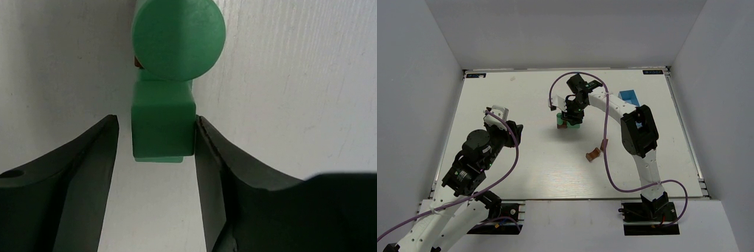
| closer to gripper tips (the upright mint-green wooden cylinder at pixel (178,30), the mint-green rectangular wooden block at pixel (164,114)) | The mint-green rectangular wooden block |
